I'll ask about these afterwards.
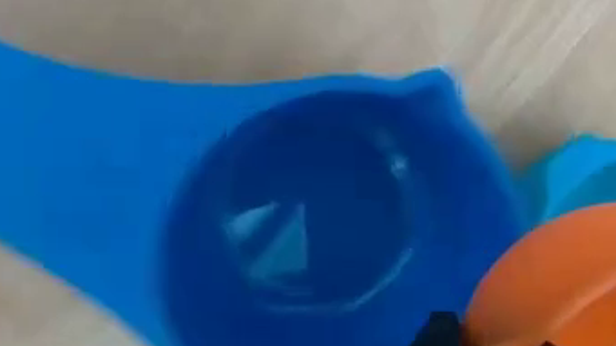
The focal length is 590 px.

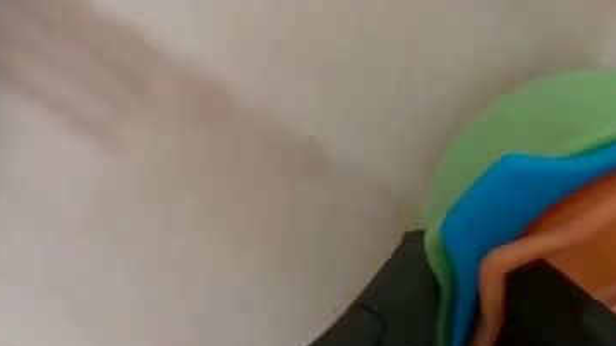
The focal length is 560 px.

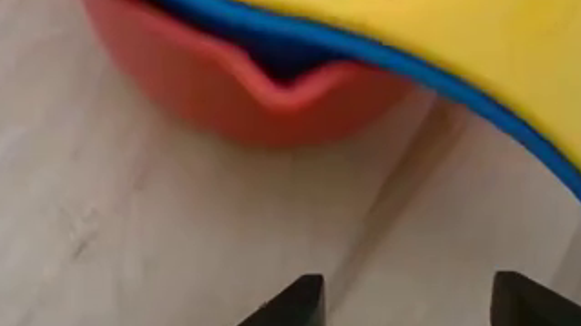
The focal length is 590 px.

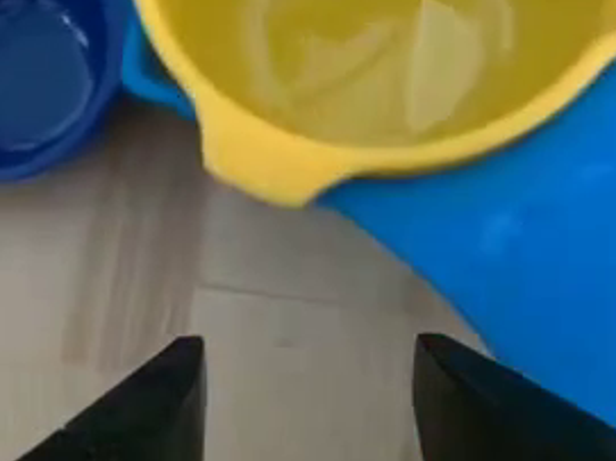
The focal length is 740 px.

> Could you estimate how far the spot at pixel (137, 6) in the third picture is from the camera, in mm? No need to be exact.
89
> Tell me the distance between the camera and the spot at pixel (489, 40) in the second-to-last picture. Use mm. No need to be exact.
80
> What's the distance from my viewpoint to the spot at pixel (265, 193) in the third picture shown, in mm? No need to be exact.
132
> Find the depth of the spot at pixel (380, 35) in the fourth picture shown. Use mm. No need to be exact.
131
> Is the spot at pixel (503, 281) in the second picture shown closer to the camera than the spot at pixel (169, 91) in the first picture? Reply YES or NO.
YES
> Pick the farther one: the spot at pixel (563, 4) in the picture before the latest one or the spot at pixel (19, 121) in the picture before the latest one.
spot at pixel (19, 121) in the picture before the latest one
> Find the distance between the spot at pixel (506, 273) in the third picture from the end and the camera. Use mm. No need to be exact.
80
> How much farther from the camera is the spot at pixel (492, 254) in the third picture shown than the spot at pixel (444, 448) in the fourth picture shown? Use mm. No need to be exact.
41
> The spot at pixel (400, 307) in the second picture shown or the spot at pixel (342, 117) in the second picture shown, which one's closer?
spot at pixel (400, 307) in the second picture shown
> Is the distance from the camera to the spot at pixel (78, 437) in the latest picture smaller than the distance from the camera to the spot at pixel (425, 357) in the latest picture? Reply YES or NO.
YES
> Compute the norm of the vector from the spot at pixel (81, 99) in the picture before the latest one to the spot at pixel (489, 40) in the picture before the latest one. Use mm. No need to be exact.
89
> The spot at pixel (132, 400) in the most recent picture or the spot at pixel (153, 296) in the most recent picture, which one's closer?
spot at pixel (132, 400) in the most recent picture
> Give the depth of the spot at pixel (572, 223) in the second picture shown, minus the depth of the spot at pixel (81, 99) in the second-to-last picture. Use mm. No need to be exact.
-55
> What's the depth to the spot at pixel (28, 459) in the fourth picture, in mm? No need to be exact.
65
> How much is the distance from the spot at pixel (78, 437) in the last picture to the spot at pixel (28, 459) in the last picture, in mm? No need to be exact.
6
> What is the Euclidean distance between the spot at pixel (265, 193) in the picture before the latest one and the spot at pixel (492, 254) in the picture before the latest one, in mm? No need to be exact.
55
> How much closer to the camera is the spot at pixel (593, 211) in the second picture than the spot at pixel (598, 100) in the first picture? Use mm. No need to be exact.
92
